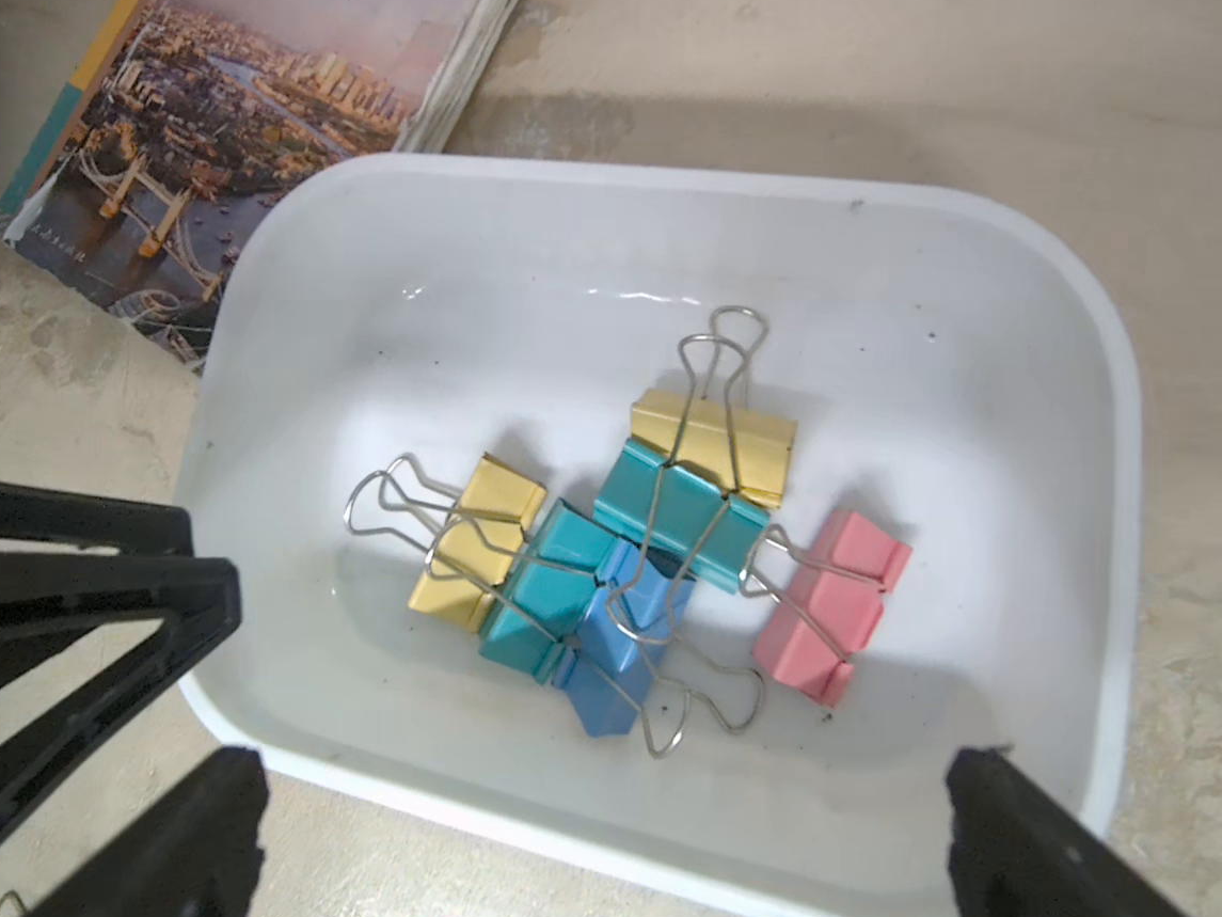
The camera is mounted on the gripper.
What 3D move in camera directions (left/right, up/down, forward/back) takes the book located at (299,35) to the position of the blue clip located at (704,516)? Use mm. Roughly is fine.
Answer:
right by 160 / down by 175 / back by 76
Is the width of the blue clip shorter than 41 mm? (yes/no)
Answer:
yes
